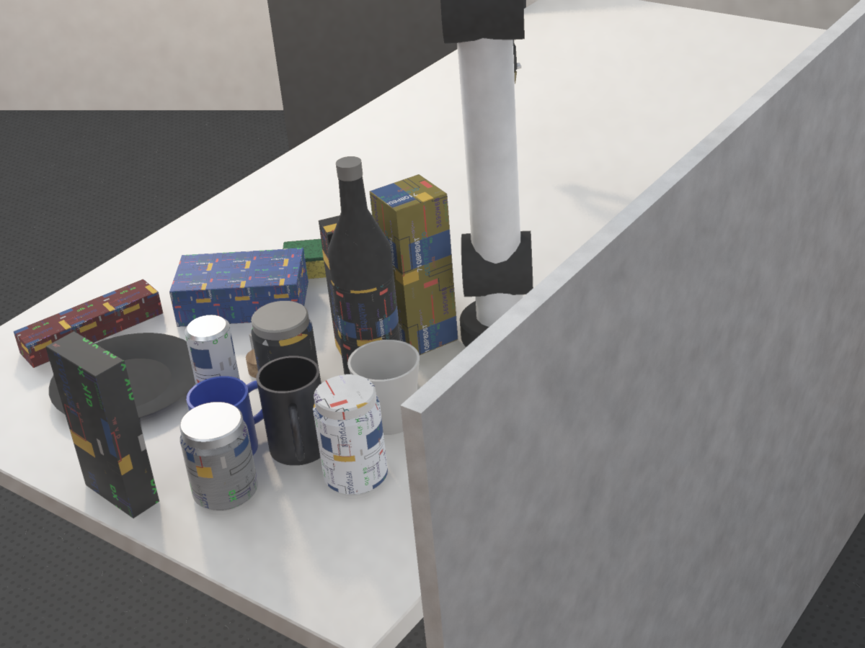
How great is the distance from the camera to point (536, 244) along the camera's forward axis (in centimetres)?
188.6

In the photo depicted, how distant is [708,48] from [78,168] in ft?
7.24

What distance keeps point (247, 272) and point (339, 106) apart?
135.3cm

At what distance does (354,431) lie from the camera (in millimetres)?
1395

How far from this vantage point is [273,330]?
1.55 m

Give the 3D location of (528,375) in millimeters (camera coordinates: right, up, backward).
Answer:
(83, -45, -1123)

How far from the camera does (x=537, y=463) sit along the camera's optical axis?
118.8 centimetres

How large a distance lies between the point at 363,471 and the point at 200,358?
0.25 metres

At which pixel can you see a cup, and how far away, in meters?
(387, 366), 1.560 meters

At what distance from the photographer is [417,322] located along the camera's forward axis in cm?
164.3

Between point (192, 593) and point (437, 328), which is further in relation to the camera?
point (192, 593)

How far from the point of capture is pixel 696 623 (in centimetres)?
174.2

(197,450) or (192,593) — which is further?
(192,593)

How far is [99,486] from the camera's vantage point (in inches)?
57.88

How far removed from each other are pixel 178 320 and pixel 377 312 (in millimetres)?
353

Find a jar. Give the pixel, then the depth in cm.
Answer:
(350, 434), 139.6 cm

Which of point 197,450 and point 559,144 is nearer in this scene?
point 197,450

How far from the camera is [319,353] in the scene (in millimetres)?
1690

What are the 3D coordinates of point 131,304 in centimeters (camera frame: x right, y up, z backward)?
(-41.2, 2.7, -176.3)
